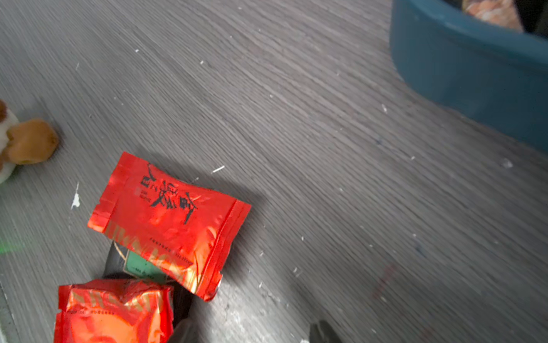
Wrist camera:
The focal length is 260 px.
Prompt: Along the viewing direction, how far away is the point at (59, 43)? I need it in cm.
Response: Close to 24.7 cm.

Prompt: Along the viewing direction, how far away is the point at (72, 26)? I need it in cm.
Response: Close to 24.6 cm.

Prompt: Along the viewing direction, how far away is the point at (229, 115)? I need it in cm.
Response: Close to 17.4 cm.

Prompt: Along the viewing direction, how far away is the point at (176, 315)? I need it in cm.
Response: Close to 14.8 cm.

Prompt: Along the viewing direction, how far away is the point at (2, 337)? I need it in cm.
Response: Close to 18.7 cm.

